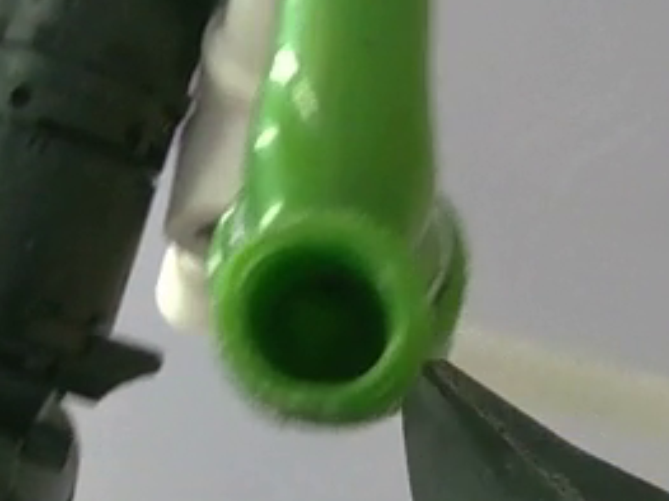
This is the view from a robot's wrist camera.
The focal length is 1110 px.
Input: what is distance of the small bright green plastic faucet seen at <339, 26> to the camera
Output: 12.8 centimeters.
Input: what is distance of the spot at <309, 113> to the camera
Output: 12.2 centimeters.
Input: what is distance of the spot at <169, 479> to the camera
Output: 61.3 centimeters.
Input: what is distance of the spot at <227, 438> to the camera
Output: 61.8 centimeters.
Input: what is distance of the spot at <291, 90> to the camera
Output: 12.5 centimeters.
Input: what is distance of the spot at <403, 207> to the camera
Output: 11.7 centimeters.
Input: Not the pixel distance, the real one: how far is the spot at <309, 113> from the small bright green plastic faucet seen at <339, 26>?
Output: 1.2 centimeters.
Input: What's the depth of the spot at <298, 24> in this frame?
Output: 13.1 centimeters.
